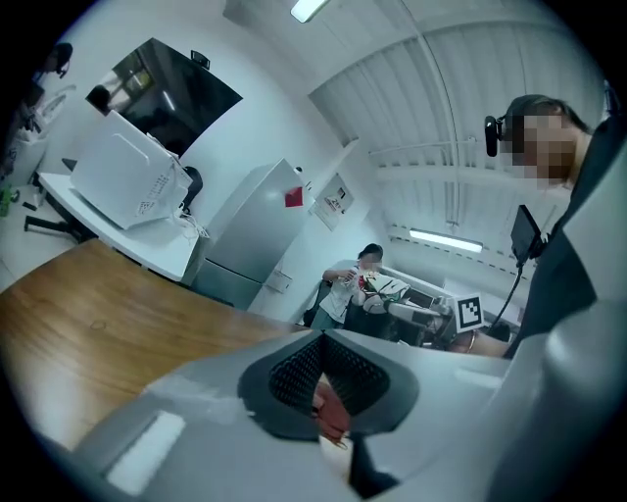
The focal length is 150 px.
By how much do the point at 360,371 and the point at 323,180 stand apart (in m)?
1.75

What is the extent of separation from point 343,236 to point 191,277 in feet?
5.60

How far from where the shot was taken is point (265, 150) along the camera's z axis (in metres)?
1.24

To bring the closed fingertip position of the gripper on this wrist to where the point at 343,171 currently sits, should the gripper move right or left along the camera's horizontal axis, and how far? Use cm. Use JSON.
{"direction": "right", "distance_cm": 33.3}

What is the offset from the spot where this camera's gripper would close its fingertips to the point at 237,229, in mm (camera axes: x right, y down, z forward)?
(-508, -201, 769)

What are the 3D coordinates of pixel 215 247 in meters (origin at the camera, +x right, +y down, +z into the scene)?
(-0.626, -0.034, 0.819)

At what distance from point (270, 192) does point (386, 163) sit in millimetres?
1766

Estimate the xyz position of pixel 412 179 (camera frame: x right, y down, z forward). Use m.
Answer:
(1.271, -0.955, 1.615)

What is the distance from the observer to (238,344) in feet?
0.92

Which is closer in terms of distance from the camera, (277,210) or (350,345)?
(350,345)

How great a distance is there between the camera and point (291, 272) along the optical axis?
5.286 ft

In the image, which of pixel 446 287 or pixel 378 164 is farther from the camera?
pixel 446 287

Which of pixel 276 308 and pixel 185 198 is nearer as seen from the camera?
pixel 185 198

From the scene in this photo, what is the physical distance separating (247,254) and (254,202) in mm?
355

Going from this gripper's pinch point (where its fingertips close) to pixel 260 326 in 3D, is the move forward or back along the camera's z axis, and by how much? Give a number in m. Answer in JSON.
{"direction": "forward", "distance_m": 0.303}

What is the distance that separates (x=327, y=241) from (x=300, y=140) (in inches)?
48.08

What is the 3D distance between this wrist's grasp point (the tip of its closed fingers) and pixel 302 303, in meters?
1.84

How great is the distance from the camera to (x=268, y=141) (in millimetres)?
1232

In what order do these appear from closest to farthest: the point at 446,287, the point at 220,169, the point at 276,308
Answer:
1. the point at 220,169
2. the point at 276,308
3. the point at 446,287

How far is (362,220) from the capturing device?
212.3 centimetres

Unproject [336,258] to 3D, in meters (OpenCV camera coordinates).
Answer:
(0.287, 0.074, 2.005)

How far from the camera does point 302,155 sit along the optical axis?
4.821ft

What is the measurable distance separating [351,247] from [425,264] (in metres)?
1.83

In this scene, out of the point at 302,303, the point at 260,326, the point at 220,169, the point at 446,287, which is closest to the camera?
the point at 260,326

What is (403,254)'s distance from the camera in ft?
9.65

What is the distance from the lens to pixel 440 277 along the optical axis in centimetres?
247.6

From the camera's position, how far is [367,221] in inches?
88.32
